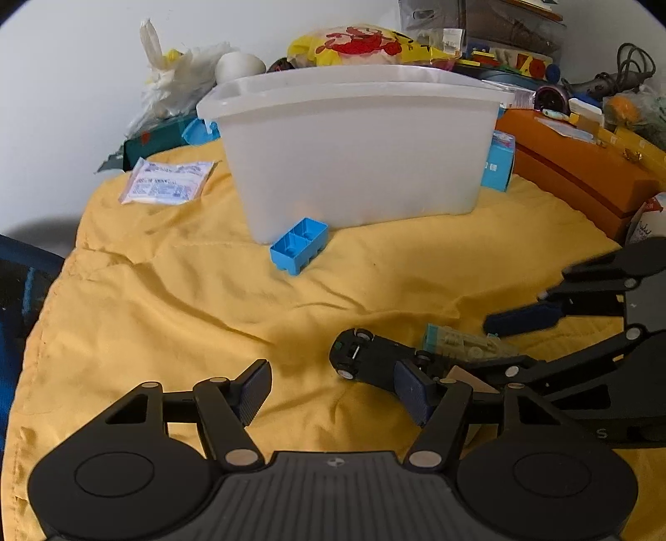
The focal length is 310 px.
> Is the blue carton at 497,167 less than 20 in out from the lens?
yes
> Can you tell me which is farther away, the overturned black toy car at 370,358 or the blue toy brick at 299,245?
the blue toy brick
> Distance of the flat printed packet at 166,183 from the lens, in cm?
roughly 33.9 cm
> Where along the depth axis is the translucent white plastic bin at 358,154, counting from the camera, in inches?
roughly 9.0 in
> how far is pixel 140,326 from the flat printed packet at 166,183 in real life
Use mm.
roughly 227 mm
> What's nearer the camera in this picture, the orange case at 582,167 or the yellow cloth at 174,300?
the yellow cloth
